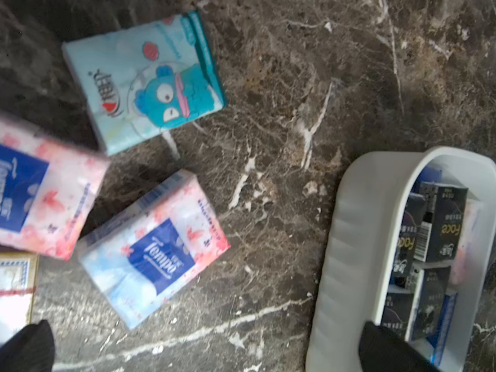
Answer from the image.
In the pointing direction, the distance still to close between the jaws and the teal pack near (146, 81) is 9.1 cm.
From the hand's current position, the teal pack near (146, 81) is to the left.
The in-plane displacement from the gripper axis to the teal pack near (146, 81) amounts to 3.3 cm to the left and 5.6 cm up.
